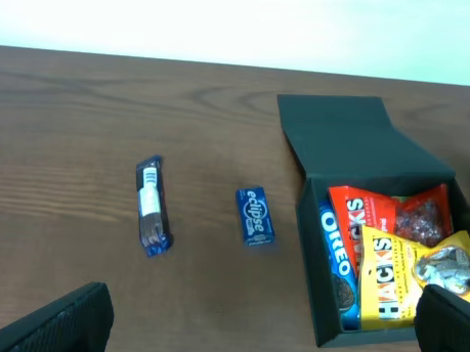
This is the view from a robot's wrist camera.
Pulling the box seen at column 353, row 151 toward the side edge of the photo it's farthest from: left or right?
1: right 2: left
2
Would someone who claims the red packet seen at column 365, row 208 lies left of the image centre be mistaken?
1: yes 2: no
1
